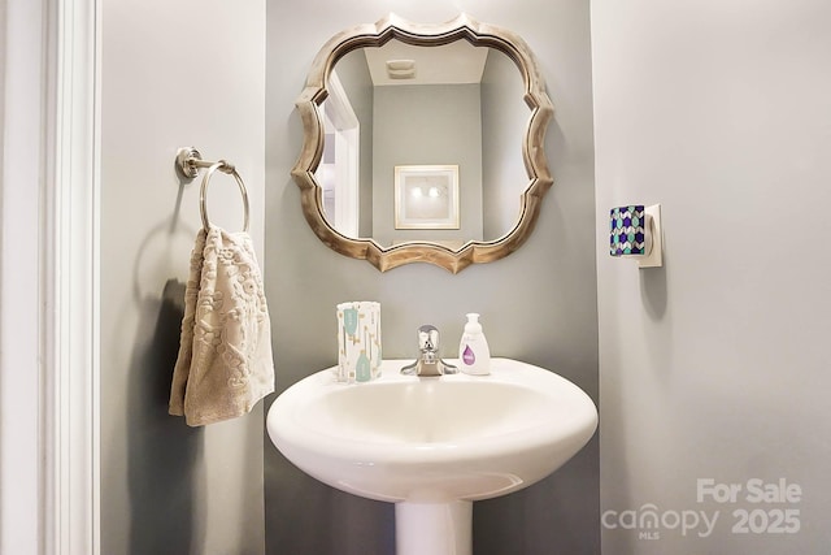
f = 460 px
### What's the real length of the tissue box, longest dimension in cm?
16

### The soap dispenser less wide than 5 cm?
No

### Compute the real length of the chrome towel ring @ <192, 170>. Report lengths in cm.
17

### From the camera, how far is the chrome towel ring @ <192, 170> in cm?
79

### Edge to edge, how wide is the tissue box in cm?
8

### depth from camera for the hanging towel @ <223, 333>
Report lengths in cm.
72

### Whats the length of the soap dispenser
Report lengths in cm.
13

